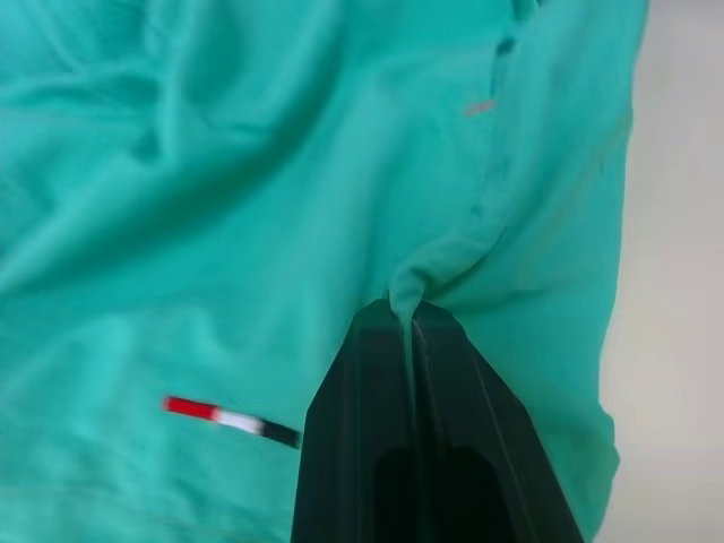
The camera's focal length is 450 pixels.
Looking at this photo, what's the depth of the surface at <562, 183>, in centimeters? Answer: 10 cm
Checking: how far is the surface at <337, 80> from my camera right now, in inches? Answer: 5 in
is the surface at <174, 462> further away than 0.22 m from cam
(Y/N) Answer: N
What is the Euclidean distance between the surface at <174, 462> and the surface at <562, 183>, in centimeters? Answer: 11 cm
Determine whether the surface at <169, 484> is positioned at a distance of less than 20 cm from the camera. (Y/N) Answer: Y
